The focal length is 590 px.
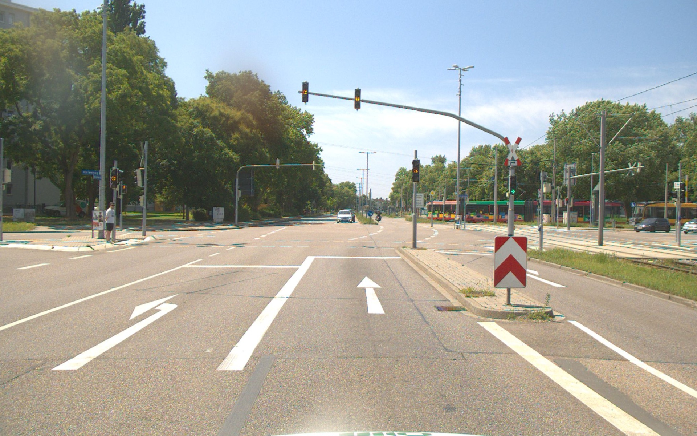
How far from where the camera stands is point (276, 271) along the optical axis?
14.6 meters

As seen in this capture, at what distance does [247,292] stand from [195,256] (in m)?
8.62

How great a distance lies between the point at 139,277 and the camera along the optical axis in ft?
43.8

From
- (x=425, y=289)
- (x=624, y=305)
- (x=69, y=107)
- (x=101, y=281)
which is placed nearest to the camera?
(x=624, y=305)

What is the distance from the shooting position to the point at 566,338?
7266 millimetres

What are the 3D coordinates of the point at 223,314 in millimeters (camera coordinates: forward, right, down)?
(8622, -1922, 1403)

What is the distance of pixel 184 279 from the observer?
12899mm

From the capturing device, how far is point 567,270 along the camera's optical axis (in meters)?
16.6

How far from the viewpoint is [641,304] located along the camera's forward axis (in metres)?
10.3

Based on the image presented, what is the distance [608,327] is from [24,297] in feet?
31.2

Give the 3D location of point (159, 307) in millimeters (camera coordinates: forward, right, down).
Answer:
(9077, -3015, 1374)

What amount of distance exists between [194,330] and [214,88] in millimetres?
61672

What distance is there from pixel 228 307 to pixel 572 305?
561 cm

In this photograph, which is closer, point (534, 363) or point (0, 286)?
point (534, 363)

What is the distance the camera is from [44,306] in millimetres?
9228

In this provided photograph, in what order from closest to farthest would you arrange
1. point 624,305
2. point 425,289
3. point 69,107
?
point 624,305
point 425,289
point 69,107

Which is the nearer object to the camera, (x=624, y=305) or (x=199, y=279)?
(x=624, y=305)

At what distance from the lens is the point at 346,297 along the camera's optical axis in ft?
33.5

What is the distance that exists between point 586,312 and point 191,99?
61.7 meters

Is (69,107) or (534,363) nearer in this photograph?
(534,363)

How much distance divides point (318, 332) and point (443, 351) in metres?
1.68

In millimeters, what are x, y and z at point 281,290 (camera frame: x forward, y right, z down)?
(11151, -1383, 1370)

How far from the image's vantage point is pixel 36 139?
51870 mm
